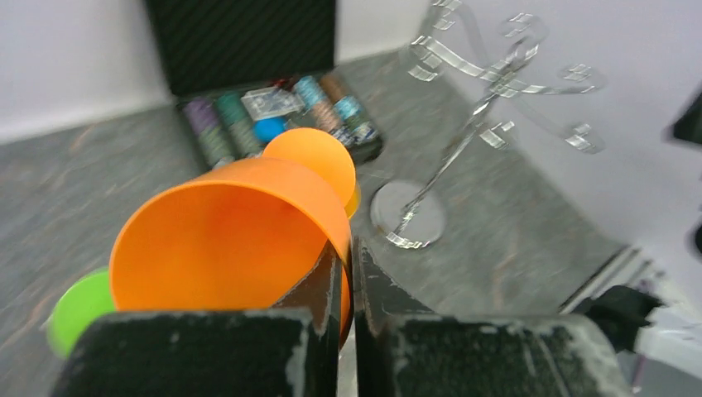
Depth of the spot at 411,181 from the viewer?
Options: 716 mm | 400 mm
716 mm
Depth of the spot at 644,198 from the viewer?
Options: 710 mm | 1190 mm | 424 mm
710 mm
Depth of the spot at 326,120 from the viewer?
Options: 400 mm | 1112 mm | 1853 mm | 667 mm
667 mm
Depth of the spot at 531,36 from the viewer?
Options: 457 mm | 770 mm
770 mm
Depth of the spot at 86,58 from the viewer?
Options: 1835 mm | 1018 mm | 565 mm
565 mm
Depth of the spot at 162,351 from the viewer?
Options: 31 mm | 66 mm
31 mm
